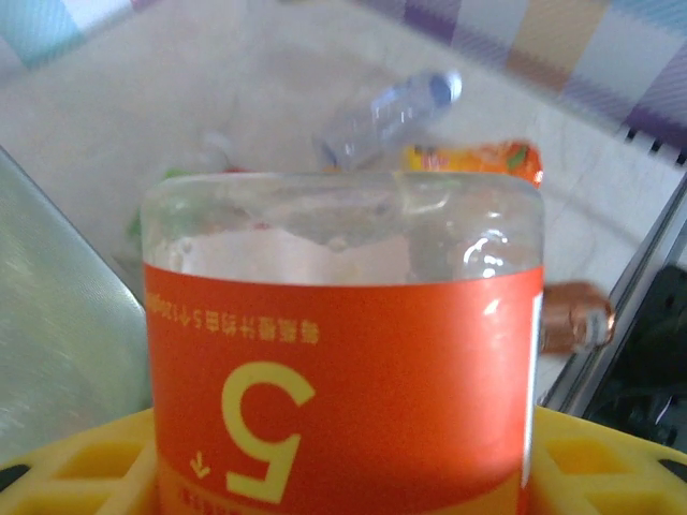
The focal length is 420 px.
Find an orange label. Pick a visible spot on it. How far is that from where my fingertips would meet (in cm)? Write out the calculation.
Where the fingertips would meet: at (340, 418), depth ≈ 9.3 cm
Orange label: at (344, 355), depth ≈ 5.0 cm
Ahead = object depth − fingertip depth = 5.0 − 9.3 = -4.3 cm
Right of the fingertips ≈ 0.0 cm
Down from the fingertips ≈ -2.4 cm
Total distance = √(ahead² + right² + down²) = √((-4.3)² + 0.0² + (-2.4)²) = 4.9 cm
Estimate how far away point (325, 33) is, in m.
0.57
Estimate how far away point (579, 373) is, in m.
0.35
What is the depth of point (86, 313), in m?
0.24
